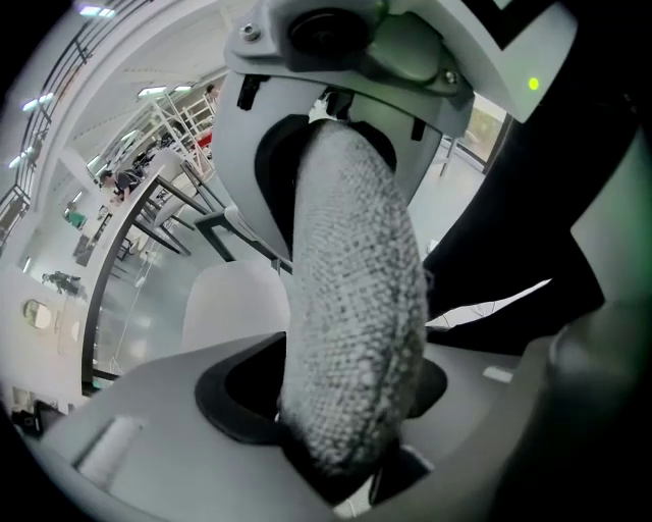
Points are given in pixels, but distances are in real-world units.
From the point at (438, 203) to the point at (209, 138) it is 381.0 cm.
From the point at (180, 252) to the point at (181, 262) it is 14.0 cm.
From the point at (425, 233) to the point at (208, 258) it is 165.5 cm.
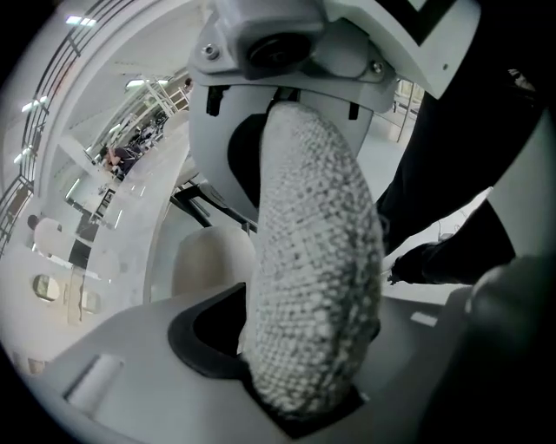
From the point at (170, 180) to the point at (190, 170) it is 76.3 cm.
From the point at (173, 142) to the point at (178, 182) it is 52.9 cm.
From the point at (185, 129) to the point at (176, 167) it is 39.5 cm.
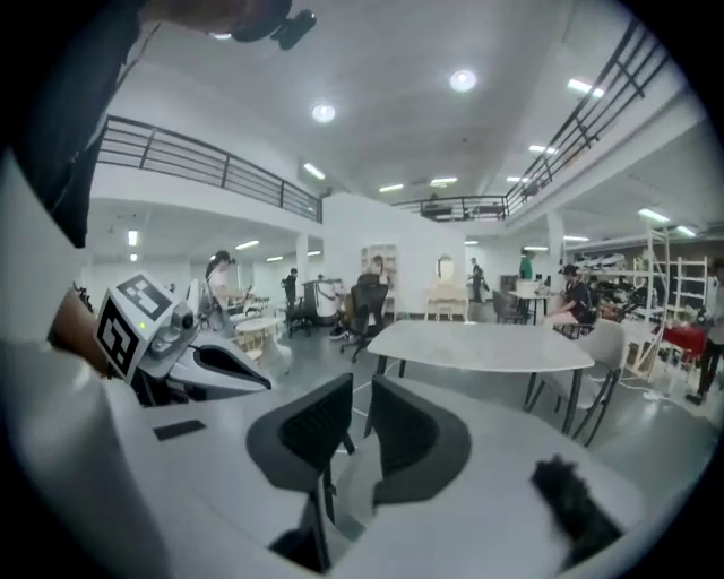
From the point at (416, 227) to the point at (362, 252) it is 146.2 cm.
From the point at (403, 284) to the point at (354, 214) it is 218.9 cm.
From the point at (247, 363) to the point at (263, 166) it is 475.5 cm.
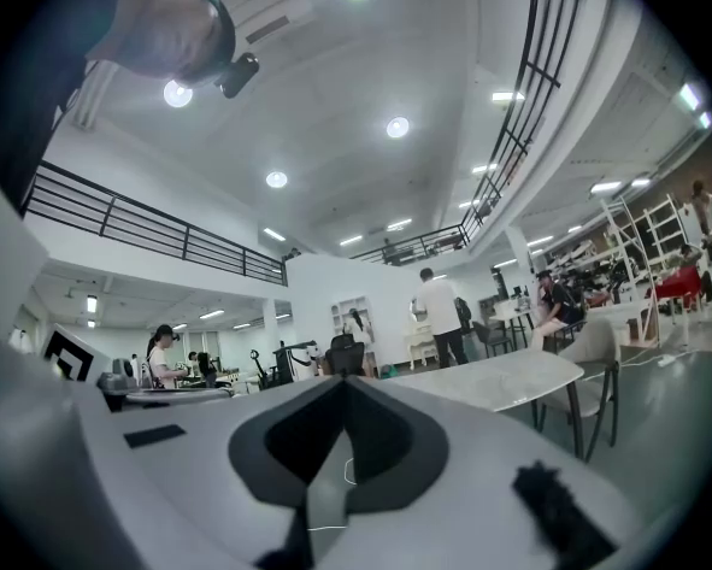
From the point at (418, 327) to the point at (334, 368) it is 247.1 cm.
From the point at (370, 268) to the point at (372, 350) it is 193.2 cm.
From the point at (270, 288) to the point at (382, 356) it is 318.1 cm.
